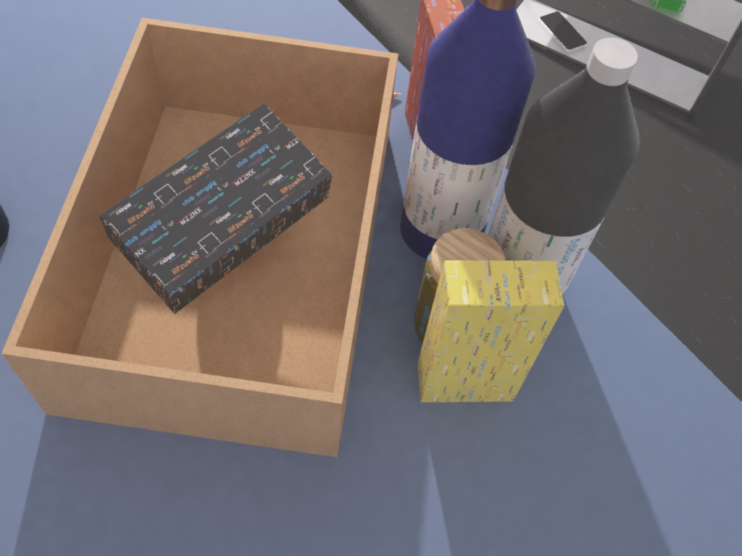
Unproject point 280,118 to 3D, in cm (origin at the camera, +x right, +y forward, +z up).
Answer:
(-10.0, 89.7, 17.8)

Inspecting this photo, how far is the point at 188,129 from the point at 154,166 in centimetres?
6.0

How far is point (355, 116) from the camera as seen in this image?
88.0 centimetres

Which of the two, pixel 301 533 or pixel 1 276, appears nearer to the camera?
pixel 301 533

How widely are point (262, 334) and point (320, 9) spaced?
464mm

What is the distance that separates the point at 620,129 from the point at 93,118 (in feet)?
1.914

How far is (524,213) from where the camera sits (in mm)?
654

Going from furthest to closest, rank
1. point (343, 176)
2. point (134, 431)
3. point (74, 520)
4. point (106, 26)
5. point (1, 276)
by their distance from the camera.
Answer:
1. point (106, 26)
2. point (343, 176)
3. point (1, 276)
4. point (134, 431)
5. point (74, 520)

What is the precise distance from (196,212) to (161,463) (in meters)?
0.218

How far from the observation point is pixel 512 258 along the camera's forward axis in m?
0.705

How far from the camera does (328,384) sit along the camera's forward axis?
29.15 inches

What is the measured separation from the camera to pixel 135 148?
826 mm

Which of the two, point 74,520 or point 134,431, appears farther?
point 134,431

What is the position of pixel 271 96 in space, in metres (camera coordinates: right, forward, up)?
(-0.107, 0.870, 0.196)

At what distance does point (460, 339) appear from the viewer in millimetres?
635

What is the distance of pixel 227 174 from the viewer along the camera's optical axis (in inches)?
27.51

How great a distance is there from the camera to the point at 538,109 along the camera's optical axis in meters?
0.606
